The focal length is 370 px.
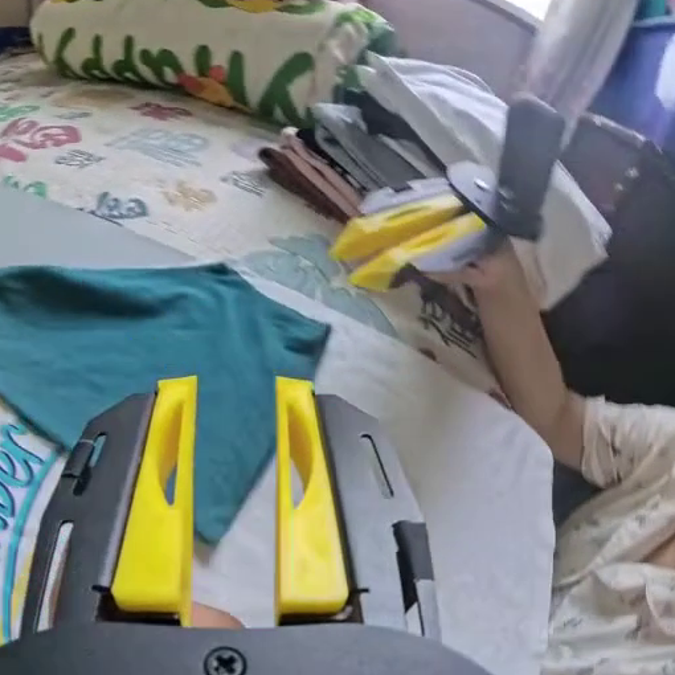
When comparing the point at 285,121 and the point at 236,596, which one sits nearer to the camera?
the point at 236,596

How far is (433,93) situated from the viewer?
0.757m

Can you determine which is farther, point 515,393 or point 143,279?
point 515,393

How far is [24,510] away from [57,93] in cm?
170.6

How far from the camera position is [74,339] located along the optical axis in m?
0.399

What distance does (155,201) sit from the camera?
0.698m

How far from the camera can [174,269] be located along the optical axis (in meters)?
0.535

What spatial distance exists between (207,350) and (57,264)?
0.979 ft

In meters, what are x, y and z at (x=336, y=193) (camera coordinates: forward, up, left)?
(0.894, 0.352, -0.011)

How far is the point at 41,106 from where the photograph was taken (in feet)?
3.082

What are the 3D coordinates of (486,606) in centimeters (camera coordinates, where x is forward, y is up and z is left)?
(40.2, -33.8, -22.0)

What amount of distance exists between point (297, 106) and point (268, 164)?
0.472 meters

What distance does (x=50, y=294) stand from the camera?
402 millimetres

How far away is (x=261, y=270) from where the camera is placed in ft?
2.187

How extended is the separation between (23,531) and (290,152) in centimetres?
97.2

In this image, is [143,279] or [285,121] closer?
[143,279]

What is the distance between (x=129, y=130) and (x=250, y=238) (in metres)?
0.663

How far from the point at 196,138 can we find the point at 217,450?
101.7 centimetres

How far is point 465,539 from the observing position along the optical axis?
0.456m

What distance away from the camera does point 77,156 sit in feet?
2.406

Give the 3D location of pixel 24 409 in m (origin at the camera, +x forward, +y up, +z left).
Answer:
(0.315, -0.078, 0.353)

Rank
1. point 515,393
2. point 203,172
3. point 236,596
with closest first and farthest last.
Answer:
point 236,596 < point 515,393 < point 203,172

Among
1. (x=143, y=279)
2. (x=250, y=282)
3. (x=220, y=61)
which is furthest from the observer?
(x=220, y=61)
